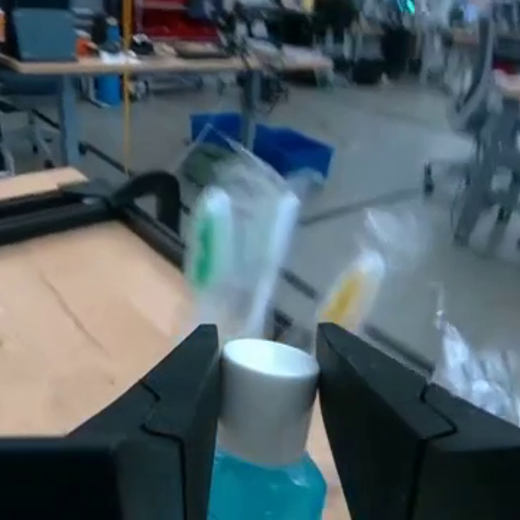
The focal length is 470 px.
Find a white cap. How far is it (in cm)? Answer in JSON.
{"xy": [270, 370], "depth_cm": 9.1}
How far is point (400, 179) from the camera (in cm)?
314.5
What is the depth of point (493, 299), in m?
2.006
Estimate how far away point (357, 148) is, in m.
3.701
